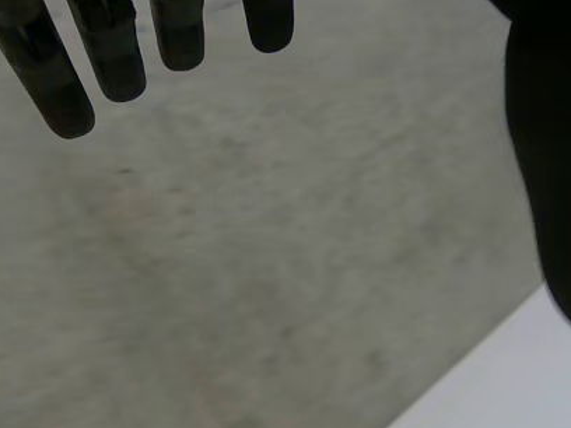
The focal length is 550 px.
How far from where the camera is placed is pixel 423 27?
0.865 m

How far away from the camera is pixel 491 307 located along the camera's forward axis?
2.513 feet

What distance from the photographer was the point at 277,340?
64.0cm

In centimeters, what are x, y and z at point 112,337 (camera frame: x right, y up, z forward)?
(-18.4, -13.2, 57.6)

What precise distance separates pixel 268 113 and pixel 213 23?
138 millimetres

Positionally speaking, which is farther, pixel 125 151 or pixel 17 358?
pixel 125 151

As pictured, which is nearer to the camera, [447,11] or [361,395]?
[361,395]

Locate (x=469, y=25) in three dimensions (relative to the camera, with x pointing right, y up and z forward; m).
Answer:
(0.295, 0.300, 0.903)

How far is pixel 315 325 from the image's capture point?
663 mm

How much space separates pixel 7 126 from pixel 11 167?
47mm

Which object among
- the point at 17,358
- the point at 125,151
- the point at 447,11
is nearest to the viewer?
the point at 17,358

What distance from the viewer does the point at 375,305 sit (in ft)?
2.296

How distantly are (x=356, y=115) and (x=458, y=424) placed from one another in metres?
0.425

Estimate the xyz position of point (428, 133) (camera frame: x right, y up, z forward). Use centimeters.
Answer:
(20.9, 11.6, 81.0)

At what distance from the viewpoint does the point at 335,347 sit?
2.177 ft

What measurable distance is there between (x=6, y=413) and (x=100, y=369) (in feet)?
0.312

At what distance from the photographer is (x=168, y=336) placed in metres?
0.597

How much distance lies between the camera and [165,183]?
64.6 cm

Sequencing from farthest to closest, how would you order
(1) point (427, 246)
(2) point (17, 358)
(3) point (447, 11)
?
(3) point (447, 11) > (1) point (427, 246) > (2) point (17, 358)

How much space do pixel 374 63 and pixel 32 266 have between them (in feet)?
1.750

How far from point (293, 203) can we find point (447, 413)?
1.011ft

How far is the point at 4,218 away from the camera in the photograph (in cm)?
57.2

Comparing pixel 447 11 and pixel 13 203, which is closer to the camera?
pixel 13 203
